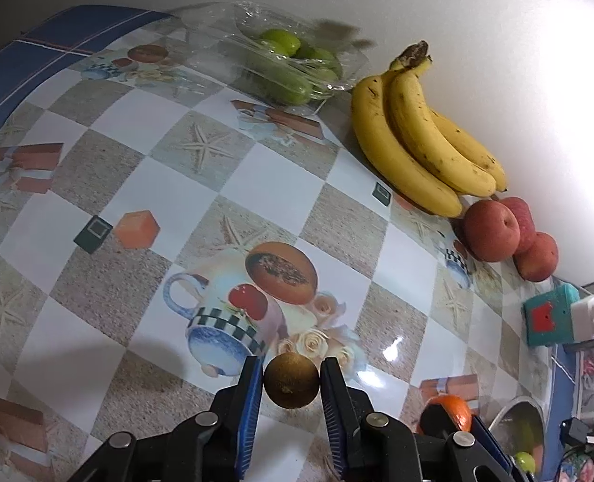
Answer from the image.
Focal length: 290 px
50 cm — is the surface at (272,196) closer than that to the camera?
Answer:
Yes.
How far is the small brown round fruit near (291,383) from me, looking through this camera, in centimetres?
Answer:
It's roughly 11 cm from the lens.
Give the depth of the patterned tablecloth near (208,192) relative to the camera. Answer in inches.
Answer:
The patterned tablecloth near (208,192) sits about 8 in away.
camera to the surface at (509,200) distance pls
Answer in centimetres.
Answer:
Roughly 32 cm from the viewpoint.
